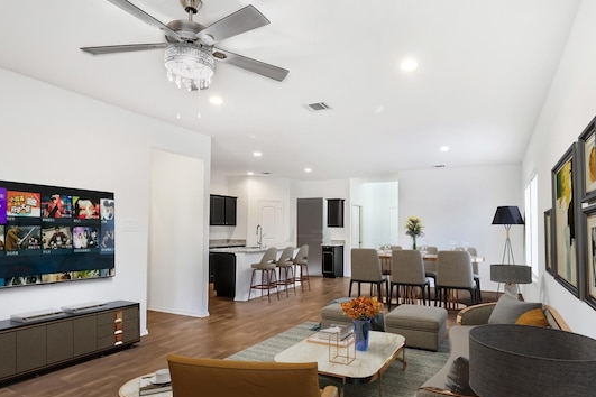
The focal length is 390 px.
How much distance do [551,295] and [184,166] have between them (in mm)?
5036

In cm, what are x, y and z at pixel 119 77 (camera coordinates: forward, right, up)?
(380, -172, 116)

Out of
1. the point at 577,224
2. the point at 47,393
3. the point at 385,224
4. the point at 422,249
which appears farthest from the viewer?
the point at 385,224

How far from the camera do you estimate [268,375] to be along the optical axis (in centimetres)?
167

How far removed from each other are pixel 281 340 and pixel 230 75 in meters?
3.09

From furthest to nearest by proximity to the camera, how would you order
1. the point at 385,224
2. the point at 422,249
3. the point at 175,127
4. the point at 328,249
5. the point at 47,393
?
the point at 385,224, the point at 328,249, the point at 422,249, the point at 175,127, the point at 47,393

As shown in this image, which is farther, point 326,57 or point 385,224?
point 385,224

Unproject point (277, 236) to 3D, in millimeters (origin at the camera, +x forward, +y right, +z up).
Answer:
(10682, -557, -1042)

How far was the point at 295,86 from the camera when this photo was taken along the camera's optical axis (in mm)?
3934

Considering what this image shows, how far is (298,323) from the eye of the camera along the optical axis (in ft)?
18.2

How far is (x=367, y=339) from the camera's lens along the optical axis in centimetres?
328

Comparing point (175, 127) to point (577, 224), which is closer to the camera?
point (577, 224)

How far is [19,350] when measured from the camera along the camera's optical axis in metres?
3.42

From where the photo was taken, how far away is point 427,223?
8.85 metres

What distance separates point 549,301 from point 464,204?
5.18m

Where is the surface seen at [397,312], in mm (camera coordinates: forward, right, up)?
(4616, 1200, -1370)

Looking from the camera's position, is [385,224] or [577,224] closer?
[577,224]

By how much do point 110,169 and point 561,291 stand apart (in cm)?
467

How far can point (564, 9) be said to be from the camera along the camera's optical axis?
2.49m

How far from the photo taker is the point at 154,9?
2.58 m

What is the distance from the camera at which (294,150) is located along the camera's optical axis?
279 inches

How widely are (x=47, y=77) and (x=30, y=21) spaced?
1223mm

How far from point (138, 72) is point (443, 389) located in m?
3.54
